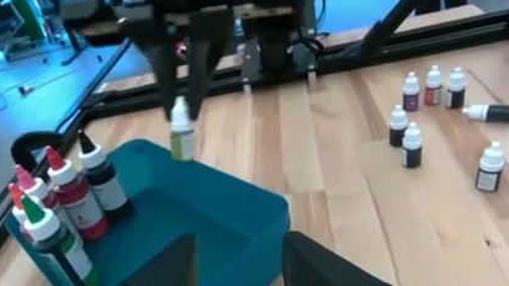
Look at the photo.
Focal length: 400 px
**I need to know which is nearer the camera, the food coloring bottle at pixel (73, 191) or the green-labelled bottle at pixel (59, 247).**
green-labelled bottle

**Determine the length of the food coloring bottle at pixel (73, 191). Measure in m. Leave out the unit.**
0.116

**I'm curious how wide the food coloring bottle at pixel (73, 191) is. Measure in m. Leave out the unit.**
0.033

